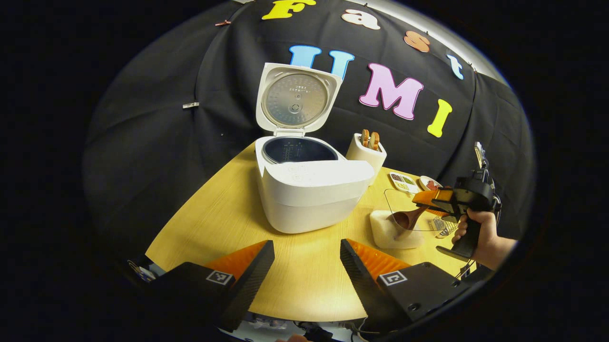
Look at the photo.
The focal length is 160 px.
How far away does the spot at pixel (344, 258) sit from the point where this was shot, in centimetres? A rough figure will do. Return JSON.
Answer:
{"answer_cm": 13}
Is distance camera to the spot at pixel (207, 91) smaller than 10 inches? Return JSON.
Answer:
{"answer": false}
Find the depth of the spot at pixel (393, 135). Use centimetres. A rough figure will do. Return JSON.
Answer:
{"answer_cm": 75}
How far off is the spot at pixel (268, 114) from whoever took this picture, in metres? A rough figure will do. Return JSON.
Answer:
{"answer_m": 0.42}
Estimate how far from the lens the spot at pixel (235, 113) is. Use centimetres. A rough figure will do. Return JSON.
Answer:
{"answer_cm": 70}
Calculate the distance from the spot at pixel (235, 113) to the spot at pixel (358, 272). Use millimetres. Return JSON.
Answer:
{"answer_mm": 876}
